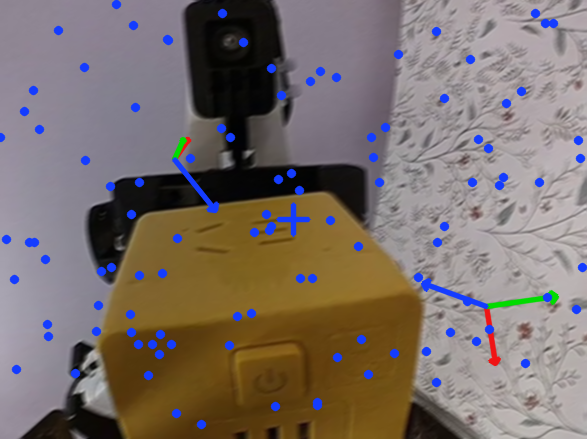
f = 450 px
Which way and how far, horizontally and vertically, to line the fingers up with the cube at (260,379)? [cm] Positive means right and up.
(0, 3)
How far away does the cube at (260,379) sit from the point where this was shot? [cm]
7
